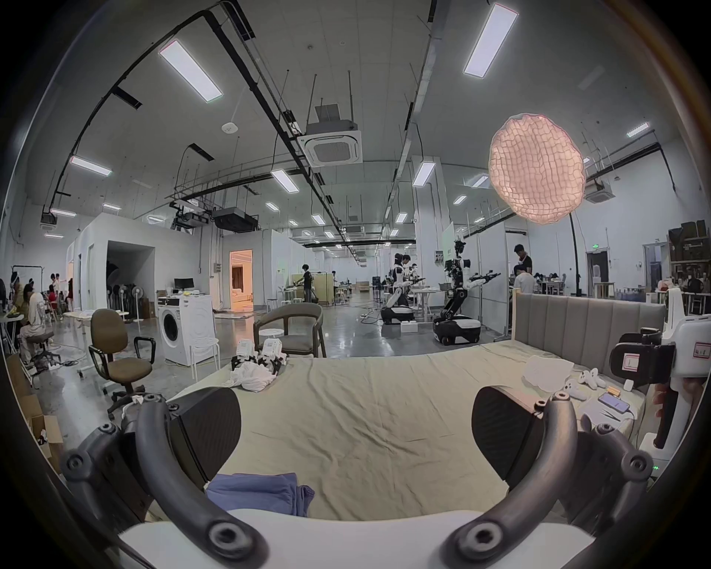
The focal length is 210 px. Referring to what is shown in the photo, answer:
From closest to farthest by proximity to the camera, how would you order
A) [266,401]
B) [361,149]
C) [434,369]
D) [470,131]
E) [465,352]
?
[266,401], [434,369], [465,352], [361,149], [470,131]

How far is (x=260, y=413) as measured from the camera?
642mm

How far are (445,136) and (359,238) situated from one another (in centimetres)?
523.3

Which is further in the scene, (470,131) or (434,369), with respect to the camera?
(470,131)

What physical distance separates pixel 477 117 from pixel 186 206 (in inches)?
354.28

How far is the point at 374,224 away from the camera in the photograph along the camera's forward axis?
8.629 meters

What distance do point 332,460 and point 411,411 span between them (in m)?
0.350

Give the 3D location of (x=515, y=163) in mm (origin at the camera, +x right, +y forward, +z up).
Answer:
(1207, 1109, 920)

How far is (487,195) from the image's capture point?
731.6cm

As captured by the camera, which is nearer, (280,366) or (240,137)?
(280,366)

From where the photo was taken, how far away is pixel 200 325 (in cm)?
214.8

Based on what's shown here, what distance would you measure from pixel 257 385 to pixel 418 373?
781 millimetres

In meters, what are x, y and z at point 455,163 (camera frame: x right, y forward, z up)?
(3.566, 6.156, 4.358)

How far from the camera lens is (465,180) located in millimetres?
6702

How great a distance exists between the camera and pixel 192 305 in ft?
6.747

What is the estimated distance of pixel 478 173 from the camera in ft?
21.254

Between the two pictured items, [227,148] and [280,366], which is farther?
[227,148]

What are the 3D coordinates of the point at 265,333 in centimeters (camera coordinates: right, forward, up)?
(-95.2, 203.6, -51.2)

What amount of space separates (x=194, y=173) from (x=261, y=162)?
9.194ft

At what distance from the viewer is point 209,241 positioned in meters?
6.517

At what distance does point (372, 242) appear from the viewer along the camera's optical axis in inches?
327.47

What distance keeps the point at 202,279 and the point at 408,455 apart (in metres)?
8.398

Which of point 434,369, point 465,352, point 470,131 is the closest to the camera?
point 434,369
